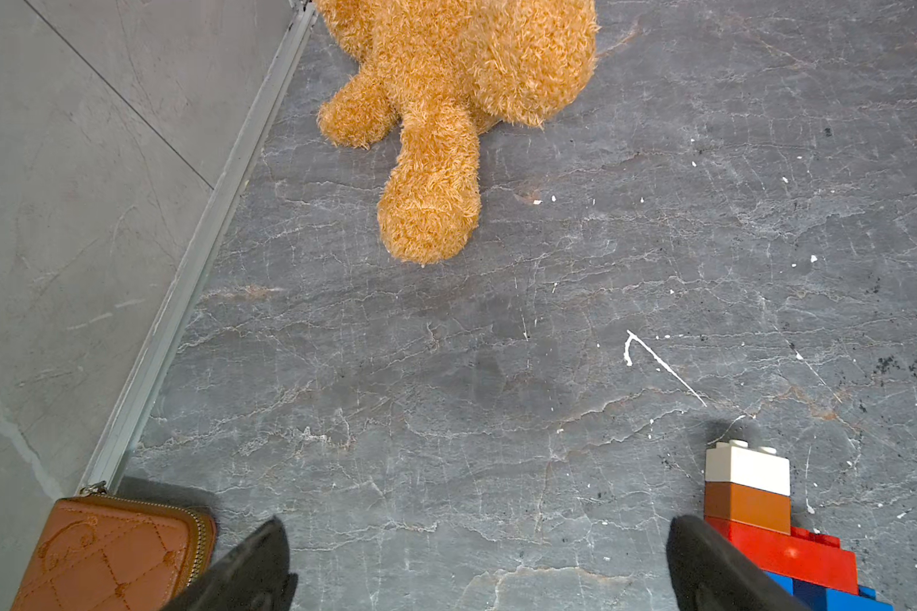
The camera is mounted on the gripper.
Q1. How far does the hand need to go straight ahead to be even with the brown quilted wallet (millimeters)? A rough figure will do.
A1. 74 millimetres.

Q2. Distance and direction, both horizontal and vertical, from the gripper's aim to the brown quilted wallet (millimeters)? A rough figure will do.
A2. 229 millimetres left, 140 millimetres down.

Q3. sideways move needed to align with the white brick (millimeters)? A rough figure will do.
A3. 152 millimetres right.

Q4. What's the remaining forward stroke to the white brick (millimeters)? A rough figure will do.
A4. 101 millimetres.

